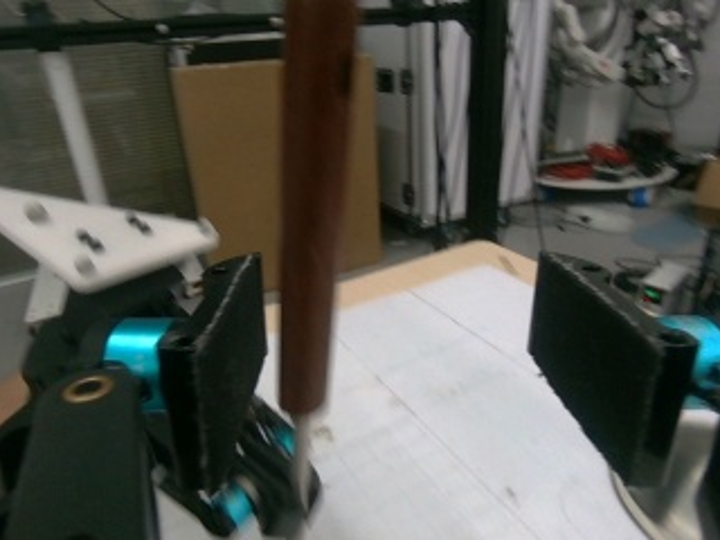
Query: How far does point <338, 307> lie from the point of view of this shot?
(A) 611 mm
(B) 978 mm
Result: A
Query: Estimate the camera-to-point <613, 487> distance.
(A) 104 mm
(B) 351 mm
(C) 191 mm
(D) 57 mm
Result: B
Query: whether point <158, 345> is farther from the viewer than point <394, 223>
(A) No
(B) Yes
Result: A
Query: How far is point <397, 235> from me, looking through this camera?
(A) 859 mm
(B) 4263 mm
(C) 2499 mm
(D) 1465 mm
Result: C
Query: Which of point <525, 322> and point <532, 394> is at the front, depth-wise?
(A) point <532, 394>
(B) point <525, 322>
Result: A
